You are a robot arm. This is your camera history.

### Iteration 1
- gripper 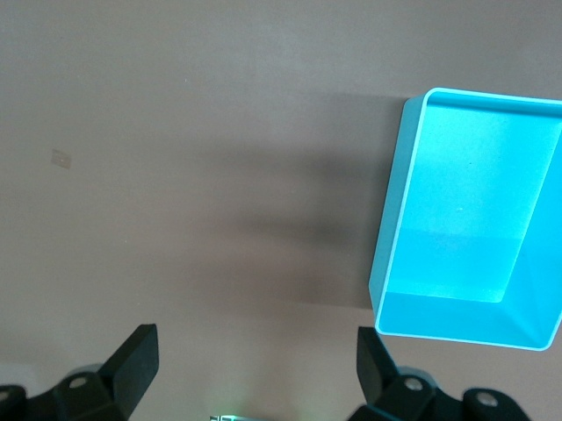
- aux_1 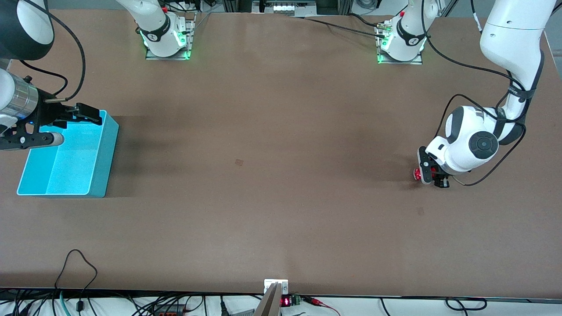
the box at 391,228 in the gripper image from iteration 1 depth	0.452 m
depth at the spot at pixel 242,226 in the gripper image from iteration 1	0.531 m

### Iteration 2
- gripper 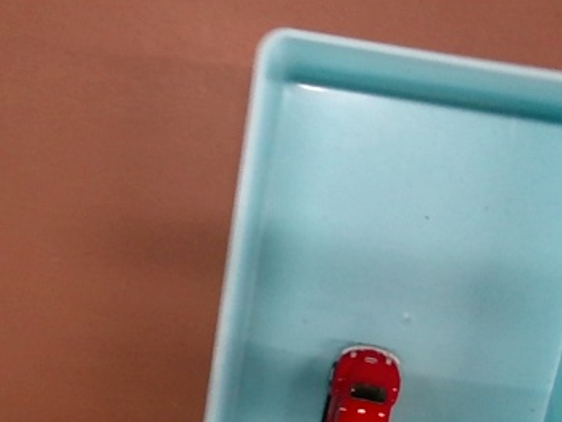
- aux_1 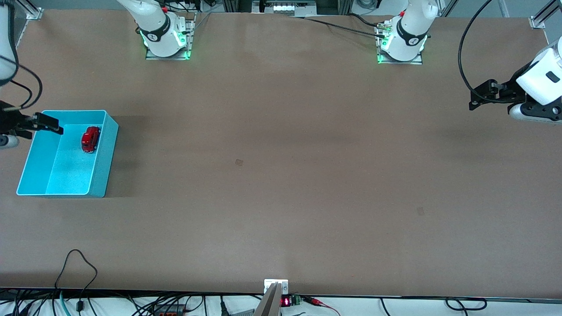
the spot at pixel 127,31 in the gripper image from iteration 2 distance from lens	0.415 m
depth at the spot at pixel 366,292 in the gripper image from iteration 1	0.557 m
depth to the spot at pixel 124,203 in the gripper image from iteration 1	0.527 m
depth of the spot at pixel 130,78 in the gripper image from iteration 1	0.470 m
